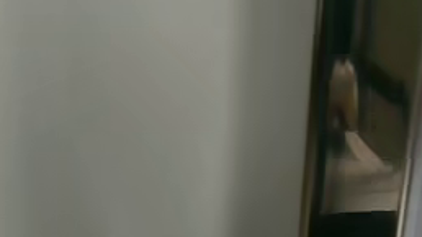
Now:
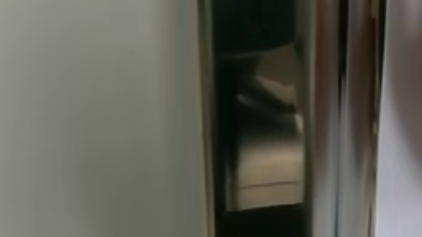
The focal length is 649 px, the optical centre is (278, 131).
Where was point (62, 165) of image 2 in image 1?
out of view
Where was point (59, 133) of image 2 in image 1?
out of view
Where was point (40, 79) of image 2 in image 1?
out of view
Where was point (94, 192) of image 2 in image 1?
out of view
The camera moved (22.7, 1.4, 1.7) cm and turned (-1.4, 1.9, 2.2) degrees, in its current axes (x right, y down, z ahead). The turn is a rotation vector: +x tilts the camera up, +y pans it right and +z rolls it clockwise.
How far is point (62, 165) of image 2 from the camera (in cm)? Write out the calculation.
Match in image 1: out of view, so can't triangulate
Depth by eye ~ 9.8 cm
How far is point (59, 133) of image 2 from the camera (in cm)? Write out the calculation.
Match in image 1: out of view, so can't triangulate
Depth by eye ~ 9.6 cm
